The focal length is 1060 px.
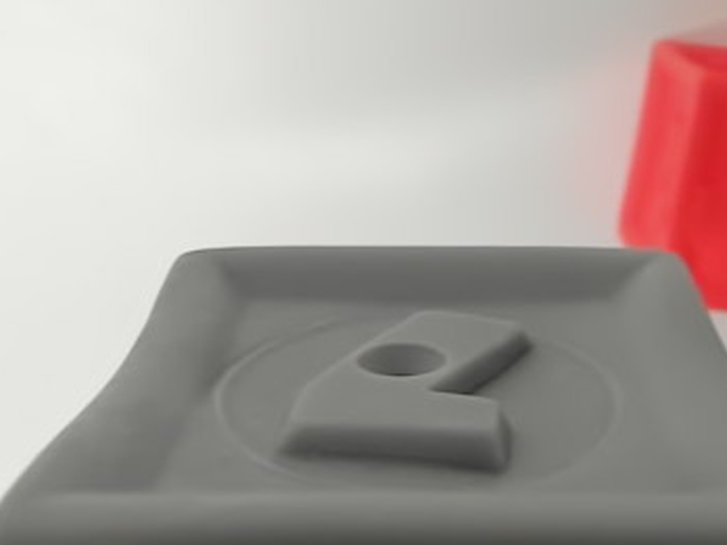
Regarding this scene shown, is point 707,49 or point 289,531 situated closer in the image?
point 289,531

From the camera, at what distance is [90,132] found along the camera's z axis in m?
0.287

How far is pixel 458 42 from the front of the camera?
0.272 m

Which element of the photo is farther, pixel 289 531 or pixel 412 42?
pixel 412 42

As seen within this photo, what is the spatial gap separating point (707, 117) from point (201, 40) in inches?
5.14

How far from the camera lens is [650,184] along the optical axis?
0.836 feet

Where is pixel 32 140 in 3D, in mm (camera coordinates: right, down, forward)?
(-88, -35, 289)

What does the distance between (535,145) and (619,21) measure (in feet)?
0.126

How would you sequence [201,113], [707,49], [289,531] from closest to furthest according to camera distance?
1. [289,531]
2. [707,49]
3. [201,113]

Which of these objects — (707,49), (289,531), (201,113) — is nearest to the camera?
(289,531)

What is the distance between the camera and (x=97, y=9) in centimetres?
27.6

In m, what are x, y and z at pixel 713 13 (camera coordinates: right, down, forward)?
(0.090, -0.067, 0.264)

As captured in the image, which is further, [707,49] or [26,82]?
[26,82]

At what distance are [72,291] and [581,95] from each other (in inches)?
5.92

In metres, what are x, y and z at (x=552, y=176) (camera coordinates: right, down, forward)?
(0.051, -0.026, 0.282)

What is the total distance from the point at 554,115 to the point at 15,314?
0.524 feet

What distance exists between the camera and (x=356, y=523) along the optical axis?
71mm

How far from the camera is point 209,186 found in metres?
0.290

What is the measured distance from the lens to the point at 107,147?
28.8 cm

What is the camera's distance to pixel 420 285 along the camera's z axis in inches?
4.11

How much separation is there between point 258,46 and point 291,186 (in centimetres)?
3.8

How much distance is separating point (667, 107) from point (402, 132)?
2.80 inches

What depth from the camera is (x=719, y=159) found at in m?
0.227
